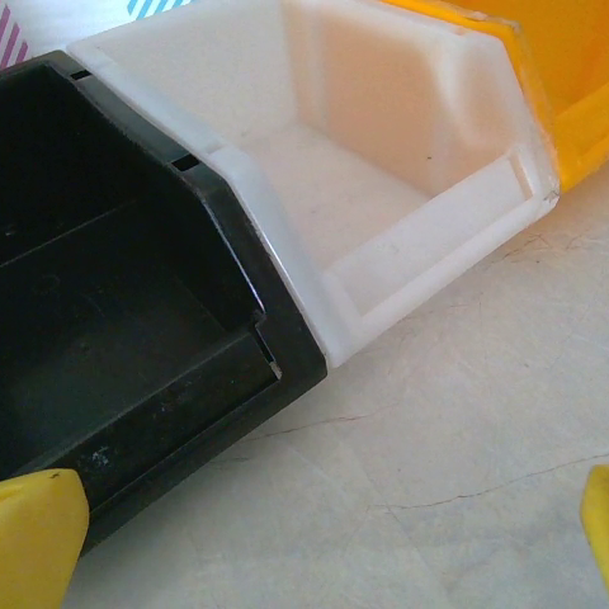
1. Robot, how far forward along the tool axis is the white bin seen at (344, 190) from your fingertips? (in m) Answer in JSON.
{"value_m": 0.193}
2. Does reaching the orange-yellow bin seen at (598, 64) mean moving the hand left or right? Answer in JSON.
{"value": "right"}
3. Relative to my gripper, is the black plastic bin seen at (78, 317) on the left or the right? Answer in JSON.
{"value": "left"}
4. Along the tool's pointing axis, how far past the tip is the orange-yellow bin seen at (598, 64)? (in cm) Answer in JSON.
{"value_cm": 23.5}
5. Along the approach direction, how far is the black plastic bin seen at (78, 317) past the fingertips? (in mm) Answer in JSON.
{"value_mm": 125}
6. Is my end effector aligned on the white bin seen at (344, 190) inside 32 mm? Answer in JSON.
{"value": true}
